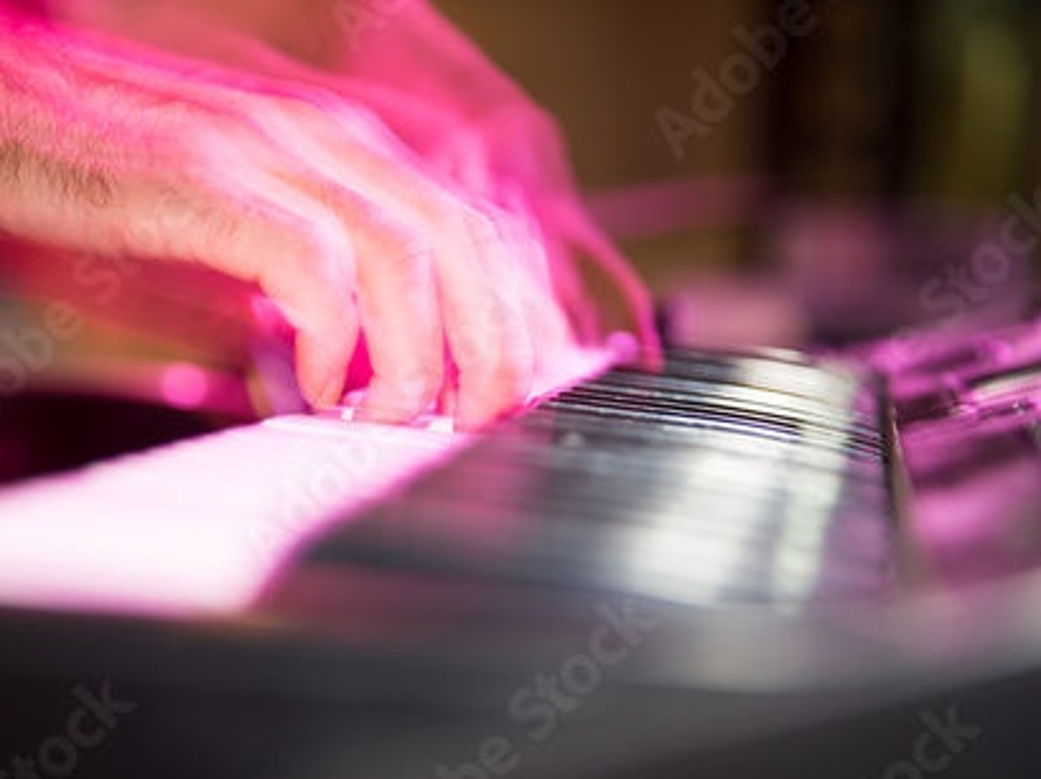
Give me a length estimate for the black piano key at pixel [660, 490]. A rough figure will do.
Estimated 90 millimeters.
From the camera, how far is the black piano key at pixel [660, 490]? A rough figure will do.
Depth: 296 millimeters.
